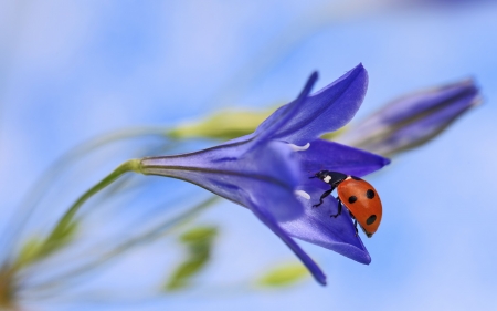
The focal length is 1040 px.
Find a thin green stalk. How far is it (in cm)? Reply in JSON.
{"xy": [127, 245], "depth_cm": 14.0}
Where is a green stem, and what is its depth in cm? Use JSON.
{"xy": [91, 193], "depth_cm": 10.1}
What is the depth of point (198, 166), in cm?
10.0
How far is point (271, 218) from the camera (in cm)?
9.1
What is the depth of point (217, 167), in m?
0.099
